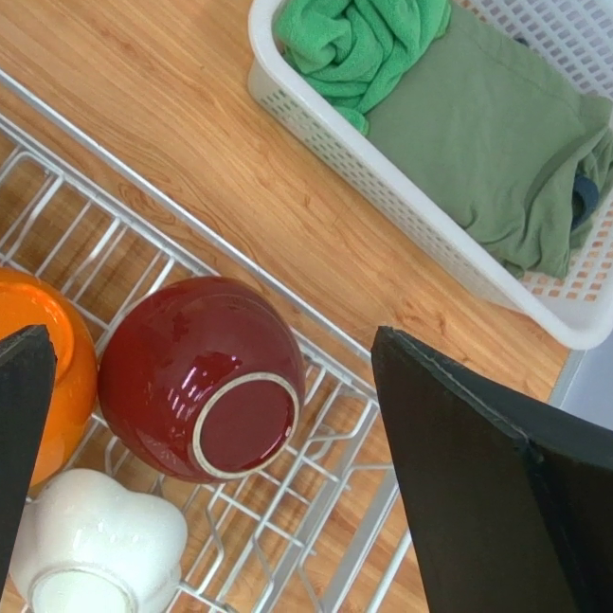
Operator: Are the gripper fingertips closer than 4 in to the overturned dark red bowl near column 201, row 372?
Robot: no
